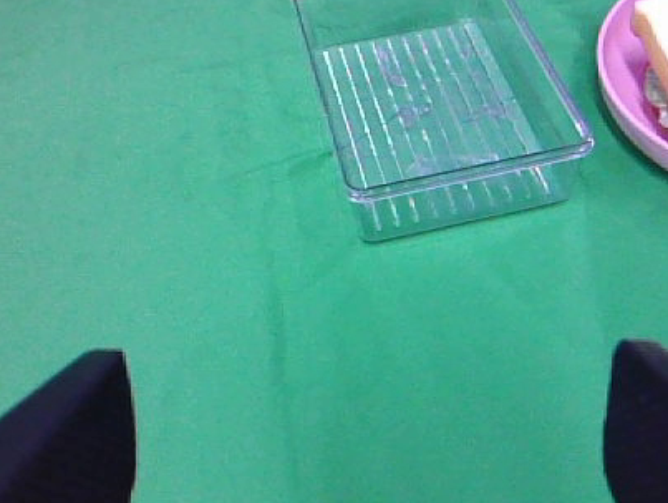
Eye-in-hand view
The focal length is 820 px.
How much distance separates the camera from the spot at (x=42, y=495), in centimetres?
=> 9.4 centimetres.
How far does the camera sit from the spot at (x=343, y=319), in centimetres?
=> 42.2 centimetres.
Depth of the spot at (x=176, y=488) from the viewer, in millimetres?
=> 378 millimetres.
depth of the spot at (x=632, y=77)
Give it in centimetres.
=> 49.8 centimetres.
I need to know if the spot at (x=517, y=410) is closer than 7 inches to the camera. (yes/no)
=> No.
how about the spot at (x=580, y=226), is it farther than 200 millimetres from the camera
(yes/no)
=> Yes.
